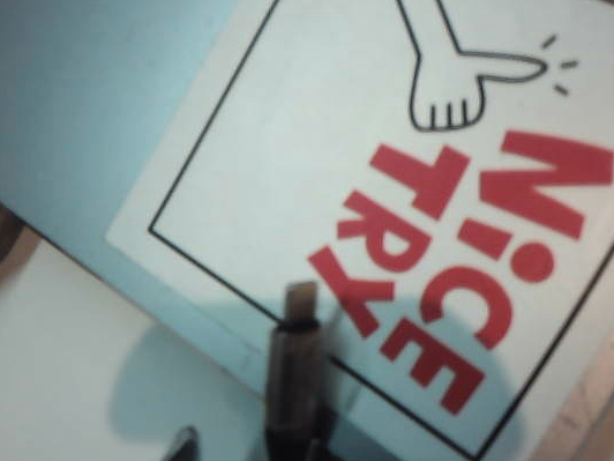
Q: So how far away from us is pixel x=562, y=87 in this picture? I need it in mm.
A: Maybe 90 mm.
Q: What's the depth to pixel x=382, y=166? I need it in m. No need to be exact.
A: About 0.10 m.
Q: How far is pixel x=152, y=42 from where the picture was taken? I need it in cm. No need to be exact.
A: Around 12 cm.
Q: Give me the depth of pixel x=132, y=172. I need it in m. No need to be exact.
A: About 0.11 m.
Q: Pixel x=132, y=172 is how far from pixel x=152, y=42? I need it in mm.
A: That's roughly 29 mm.
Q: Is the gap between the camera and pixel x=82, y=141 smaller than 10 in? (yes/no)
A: yes
